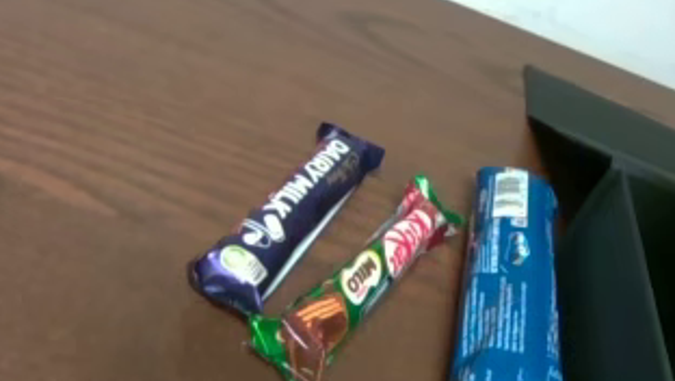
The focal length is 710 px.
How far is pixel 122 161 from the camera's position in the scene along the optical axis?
34.4 cm

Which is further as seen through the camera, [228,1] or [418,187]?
[228,1]

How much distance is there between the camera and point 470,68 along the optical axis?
20.87 inches

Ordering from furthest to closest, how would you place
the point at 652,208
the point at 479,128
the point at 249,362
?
the point at 479,128
the point at 652,208
the point at 249,362

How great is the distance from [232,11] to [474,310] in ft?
0.901

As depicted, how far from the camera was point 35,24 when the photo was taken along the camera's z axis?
0.397m

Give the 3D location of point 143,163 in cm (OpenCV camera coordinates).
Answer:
(-8.9, -1.2, 34.6)

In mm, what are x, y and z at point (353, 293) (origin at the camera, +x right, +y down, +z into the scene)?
(8, 42, 288)

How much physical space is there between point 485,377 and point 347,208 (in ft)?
0.429

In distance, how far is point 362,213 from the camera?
1.210 feet

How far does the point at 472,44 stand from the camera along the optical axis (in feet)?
1.851

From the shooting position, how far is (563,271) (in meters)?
0.346

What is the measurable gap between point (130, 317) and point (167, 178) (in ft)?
0.270

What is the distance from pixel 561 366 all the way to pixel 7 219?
23.9 centimetres

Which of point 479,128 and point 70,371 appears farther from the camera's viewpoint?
point 479,128

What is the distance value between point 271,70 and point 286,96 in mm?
26

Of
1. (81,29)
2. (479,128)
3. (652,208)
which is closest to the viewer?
(652,208)

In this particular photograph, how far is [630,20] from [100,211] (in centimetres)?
50.9

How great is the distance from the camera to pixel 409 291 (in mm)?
338

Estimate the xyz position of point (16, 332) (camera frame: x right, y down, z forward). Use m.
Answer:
(-0.111, 0.050, 0.264)

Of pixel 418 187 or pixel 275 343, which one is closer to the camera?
pixel 275 343

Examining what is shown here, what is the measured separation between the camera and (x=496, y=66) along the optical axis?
1.798 ft

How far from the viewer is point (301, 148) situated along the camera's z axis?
39.3cm
